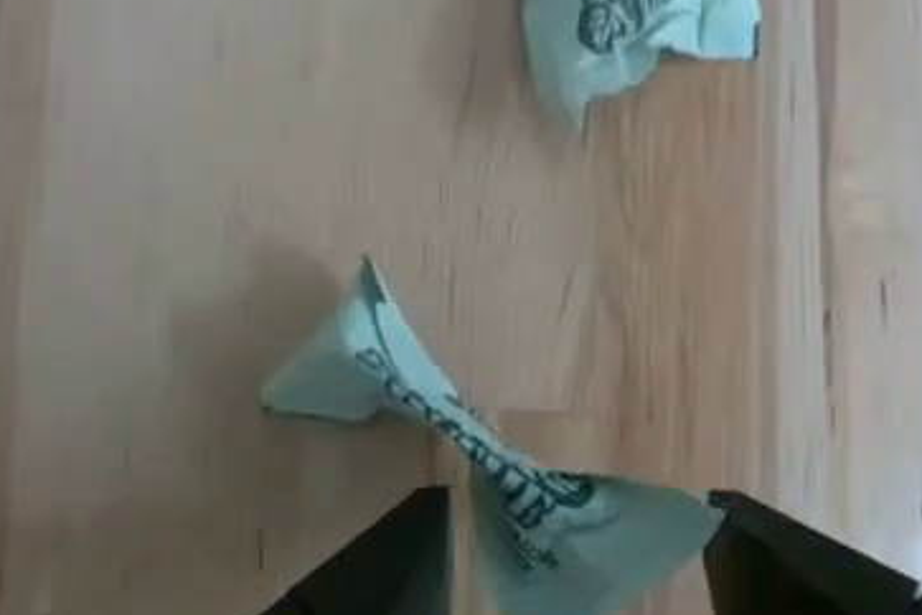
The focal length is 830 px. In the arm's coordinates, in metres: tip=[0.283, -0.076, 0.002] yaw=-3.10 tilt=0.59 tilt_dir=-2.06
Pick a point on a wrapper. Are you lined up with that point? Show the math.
Wrapper: at (496, 468)
Spot straight below the gripper: (594, 518)
Error right in the picture ≈ -0.015 m
Error up in the picture ≈ 0.006 m
Picture right, in the arm's axes = (cos(yaw), sin(yaw)) = (cos(-3.10), sin(-3.10)) = (-0.999, -0.042)
Picture up, in the arm's axes = (-sin(yaw), cos(yaw)) = (0.042, -0.999)
Move = error right × picture right + error up × picture up = -0.015 × (-0.999, -0.042) + 0.006 × (0.042, -0.999) = (0.015, -0.005) m
Goal = tip + move = (0.283, -0.076) + (0.015, -0.005) = (0.298, -0.081) m
Distance to move = √(0.015² + (-0.005)²) = 0.016 m
Lined up (within 0.02 m)? 0.016 < 0.02, so yes
